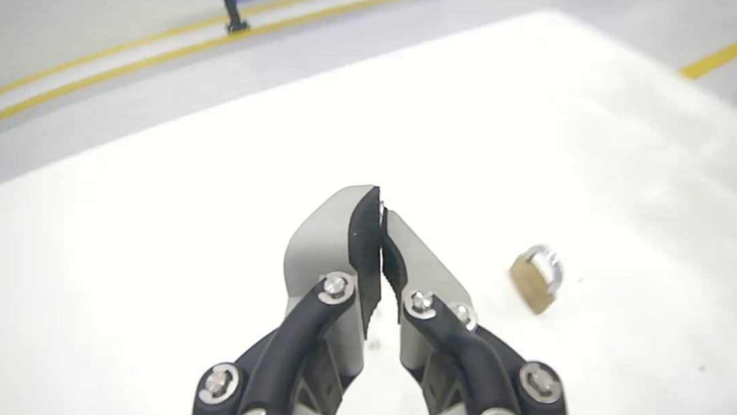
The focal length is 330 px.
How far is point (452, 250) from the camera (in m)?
0.316
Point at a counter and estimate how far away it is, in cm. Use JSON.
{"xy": [182, 195], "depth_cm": 36.4}
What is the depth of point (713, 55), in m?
1.808
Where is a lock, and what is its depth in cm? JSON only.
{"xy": [537, 279], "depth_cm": 26.2}
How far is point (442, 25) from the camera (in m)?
1.854
